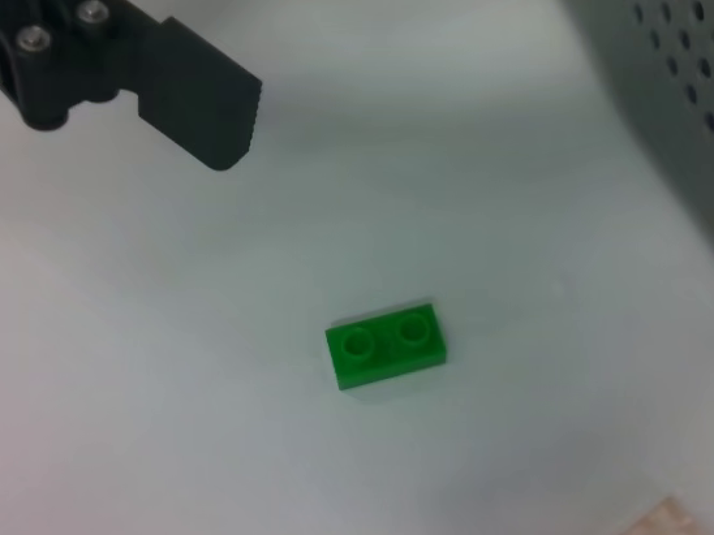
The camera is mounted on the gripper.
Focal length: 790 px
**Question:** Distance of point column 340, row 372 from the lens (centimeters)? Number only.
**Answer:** 22.2

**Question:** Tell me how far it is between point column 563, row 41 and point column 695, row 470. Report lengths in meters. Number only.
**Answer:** 0.148

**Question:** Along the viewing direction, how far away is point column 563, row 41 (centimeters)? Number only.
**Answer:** 27.3

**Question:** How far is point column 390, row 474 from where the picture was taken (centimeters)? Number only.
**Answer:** 21.4

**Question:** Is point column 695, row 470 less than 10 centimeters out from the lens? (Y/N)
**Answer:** N

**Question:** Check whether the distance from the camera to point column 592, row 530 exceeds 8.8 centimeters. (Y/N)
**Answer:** Y

